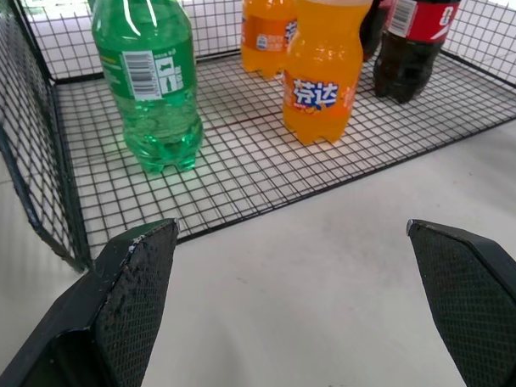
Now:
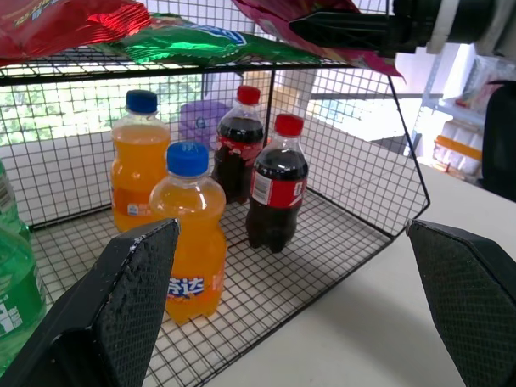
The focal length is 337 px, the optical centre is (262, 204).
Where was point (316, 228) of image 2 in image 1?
[451, 87]
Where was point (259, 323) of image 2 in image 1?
[383, 155]
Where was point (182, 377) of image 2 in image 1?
[308, 182]
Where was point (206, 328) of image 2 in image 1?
[330, 151]
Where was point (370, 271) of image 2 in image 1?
[515, 129]
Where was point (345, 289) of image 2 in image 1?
[484, 139]
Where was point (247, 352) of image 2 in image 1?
[371, 174]
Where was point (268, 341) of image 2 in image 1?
[394, 169]
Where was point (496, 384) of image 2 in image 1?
on the gripper
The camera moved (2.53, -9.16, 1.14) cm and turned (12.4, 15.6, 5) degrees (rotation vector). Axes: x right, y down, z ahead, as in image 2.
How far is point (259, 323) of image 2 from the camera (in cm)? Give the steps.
Match in image 1: (383, 155)
Lens distortion: small
Corrected for the turn = (383, 155) rotated by (-12.4, -15.6, -5) degrees = (284, 224)
Parallax in y = 224 - 323 = -99 px
Pixels from centre = 224 - 204 = 20 px
Depth = (focal length · move down - pixels from centre · move ahead) / parallax = (337 · (-9.16) - 20 · 1.14) / (-99) = (-3086.92 - 22.8) / (-99) = -3109.72 / (-99) = 31.4 cm
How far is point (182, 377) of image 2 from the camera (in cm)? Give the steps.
Match in image 1: (308, 182)
Lens distortion: small
Corrected for the turn = (308, 182) rotated by (-12.4, -15.6, -5) degrees = (217, 256)
Parallax in y = 256 - 377 = -121 px
Pixels from centre = 256 - 204 = 52 px
Depth = (focal length · move down - pixels from centre · move ahead) / parallax = (337 · (-9.16) - 52 · 1.14) / (-121) = (-3086.92 - 59.28) / (-121) = -3146.2 / (-121) = 26.0 cm
